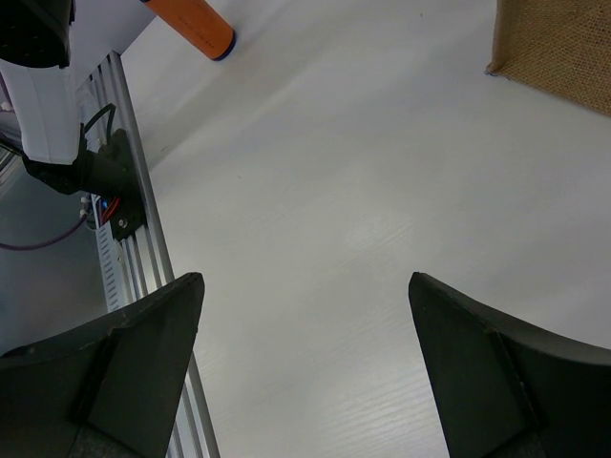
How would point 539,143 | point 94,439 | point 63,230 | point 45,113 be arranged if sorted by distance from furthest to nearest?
point 63,230 > point 45,113 > point 539,143 > point 94,439

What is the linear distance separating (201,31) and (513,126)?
415 mm

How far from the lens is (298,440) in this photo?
36.4cm

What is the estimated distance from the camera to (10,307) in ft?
2.357

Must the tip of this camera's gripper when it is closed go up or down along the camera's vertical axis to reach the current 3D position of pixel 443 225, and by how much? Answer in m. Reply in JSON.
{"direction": "up", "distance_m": 0.026}

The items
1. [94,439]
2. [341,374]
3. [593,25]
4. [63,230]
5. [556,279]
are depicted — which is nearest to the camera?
[94,439]

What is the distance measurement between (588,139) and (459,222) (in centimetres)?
11.6

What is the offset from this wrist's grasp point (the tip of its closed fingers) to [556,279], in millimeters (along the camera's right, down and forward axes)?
(192, 16, 136)

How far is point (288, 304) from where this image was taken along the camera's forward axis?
0.403 meters

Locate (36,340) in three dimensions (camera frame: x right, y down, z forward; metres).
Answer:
(-0.476, 0.187, 0.645)

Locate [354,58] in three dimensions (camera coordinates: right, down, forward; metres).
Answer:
(0.052, -0.201, 0.429)

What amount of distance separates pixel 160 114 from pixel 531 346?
0.636 m

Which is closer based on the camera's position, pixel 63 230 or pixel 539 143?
pixel 539 143

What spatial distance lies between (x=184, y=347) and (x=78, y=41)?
2.630 ft

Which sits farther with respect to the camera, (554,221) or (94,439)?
(554,221)

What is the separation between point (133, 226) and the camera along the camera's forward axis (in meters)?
0.558

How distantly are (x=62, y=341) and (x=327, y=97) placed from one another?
0.406 metres

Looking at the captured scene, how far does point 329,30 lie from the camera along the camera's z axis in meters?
0.457

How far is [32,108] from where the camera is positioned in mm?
383

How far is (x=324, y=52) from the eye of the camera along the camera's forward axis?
45.4 centimetres

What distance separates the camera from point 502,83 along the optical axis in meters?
0.338

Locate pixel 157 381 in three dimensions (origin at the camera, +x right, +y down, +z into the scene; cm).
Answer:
(-4.3, 4.2, 10.5)

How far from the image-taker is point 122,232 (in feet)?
1.867

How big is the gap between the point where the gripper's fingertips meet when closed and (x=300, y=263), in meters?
0.258

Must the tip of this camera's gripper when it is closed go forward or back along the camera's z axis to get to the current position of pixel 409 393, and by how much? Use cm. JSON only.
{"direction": "forward", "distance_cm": 17.3}

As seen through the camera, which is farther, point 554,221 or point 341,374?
point 341,374

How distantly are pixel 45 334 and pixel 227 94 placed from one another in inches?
20.23
